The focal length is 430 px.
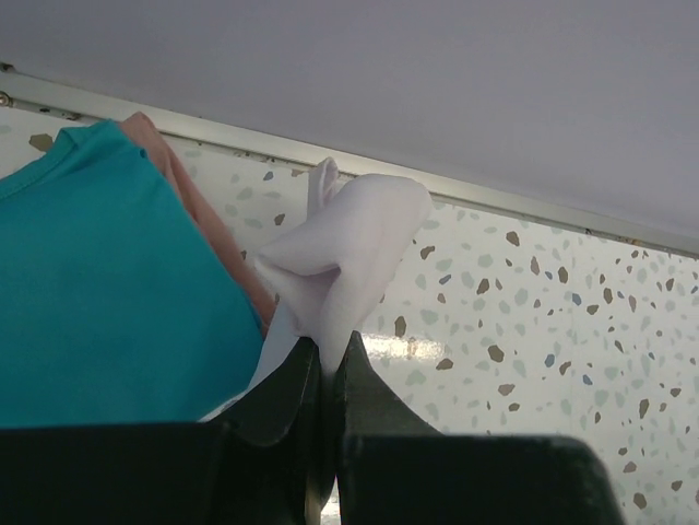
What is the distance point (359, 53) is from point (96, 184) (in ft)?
0.64

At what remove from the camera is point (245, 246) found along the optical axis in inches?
14.67

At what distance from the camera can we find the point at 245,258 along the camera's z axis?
371 millimetres

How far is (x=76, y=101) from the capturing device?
357 millimetres

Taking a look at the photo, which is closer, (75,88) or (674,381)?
(75,88)

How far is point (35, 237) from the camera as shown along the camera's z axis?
0.899 ft

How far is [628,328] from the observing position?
0.51 metres

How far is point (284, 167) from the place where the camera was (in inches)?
15.58

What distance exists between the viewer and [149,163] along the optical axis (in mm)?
275

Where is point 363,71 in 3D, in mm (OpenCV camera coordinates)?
(5, -138, 301)

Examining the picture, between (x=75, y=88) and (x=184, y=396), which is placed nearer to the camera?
(x=184, y=396)

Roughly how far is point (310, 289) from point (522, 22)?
20.9 centimetres

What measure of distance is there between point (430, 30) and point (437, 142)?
5.82 inches

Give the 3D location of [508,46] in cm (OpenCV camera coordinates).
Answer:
(9.3, -13.5, 25.9)

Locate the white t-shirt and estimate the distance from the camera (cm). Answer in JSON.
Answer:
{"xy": [350, 246], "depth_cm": 12.9}

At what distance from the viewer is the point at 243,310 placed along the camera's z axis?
0.988ft

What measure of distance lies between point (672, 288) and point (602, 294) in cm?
12.4

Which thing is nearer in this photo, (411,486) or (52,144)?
(411,486)

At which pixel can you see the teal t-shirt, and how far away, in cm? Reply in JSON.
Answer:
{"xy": [110, 296], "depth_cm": 27.8}
